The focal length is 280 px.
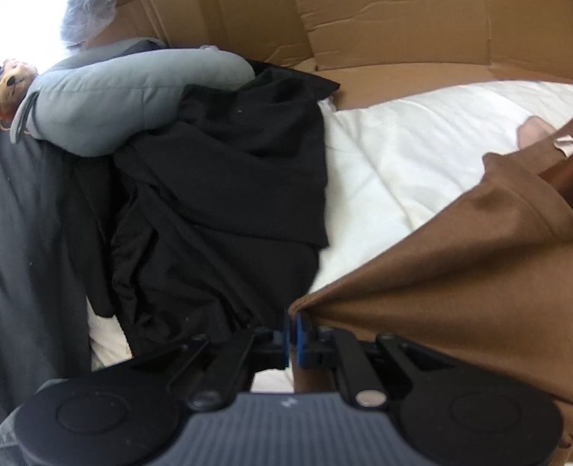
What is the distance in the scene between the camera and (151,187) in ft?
0.625

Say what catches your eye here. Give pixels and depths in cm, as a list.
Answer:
- crumpled black garment (224, 209): 18.0 cm
- brown suede-like printed T-shirt (461, 285): 13.9 cm
- grey padded jacket (114, 99): 16.6 cm

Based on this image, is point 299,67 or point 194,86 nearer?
point 194,86

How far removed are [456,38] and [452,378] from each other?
0.444m

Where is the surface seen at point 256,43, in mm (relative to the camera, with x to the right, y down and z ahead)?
(-44, -284, 345)

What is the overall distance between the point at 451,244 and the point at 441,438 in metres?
0.121

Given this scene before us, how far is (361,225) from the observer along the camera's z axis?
19.6 centimetres

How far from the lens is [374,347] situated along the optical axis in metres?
0.087

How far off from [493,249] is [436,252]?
0.141 feet

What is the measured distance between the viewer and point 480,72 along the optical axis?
0.939ft

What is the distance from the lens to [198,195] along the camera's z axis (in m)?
0.180

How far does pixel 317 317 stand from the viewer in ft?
0.471

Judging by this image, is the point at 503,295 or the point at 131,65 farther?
the point at 131,65

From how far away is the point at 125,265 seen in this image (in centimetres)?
19.0

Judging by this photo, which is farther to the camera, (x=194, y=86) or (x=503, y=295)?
(x=194, y=86)

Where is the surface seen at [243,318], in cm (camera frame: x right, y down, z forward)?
(-2.9, 5.7, 17.8)

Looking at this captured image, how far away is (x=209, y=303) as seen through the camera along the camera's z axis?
18.5 centimetres

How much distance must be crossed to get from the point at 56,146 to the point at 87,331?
18.1 centimetres
